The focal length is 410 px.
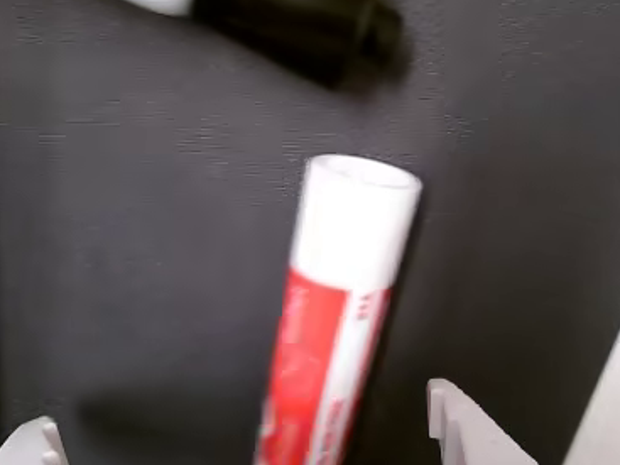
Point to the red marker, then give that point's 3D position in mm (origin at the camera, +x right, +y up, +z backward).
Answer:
(315, 408), at (1, -36, -82)

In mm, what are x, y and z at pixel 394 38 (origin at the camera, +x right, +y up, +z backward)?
(14, 32, -72)

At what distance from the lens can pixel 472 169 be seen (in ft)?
0.258

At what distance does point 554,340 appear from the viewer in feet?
0.287

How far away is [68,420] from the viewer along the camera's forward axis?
4.05 inches

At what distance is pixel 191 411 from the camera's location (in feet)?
0.329

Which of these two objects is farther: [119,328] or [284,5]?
[119,328]

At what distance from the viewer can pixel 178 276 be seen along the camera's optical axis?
8.9 centimetres

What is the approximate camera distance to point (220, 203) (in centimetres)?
8.5

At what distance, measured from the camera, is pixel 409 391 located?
9.4 centimetres

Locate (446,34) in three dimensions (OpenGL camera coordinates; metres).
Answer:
(0.024, 0.033, -0.073)

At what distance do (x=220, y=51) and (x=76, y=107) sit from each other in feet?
0.089

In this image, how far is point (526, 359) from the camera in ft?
0.294

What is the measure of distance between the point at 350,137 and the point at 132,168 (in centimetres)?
4.0

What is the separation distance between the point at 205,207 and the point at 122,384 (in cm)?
4.8

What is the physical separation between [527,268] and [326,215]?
4.6 cm
